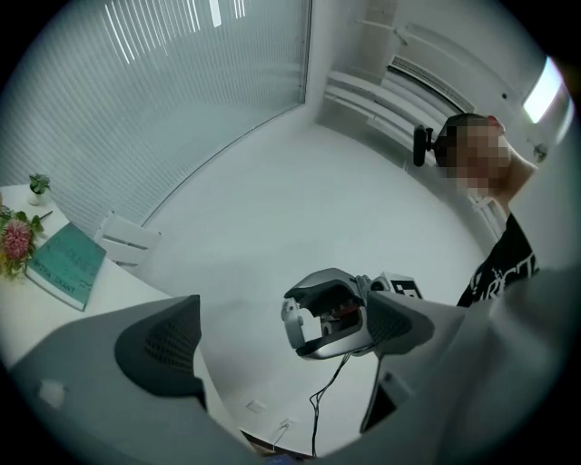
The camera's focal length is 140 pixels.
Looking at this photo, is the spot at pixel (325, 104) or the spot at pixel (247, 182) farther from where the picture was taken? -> The spot at pixel (325, 104).
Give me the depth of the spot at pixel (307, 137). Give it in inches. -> Roughly 47.4 inches.
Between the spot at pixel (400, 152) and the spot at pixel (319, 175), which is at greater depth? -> The spot at pixel (400, 152).
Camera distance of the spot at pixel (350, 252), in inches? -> Roughly 31.7 inches.
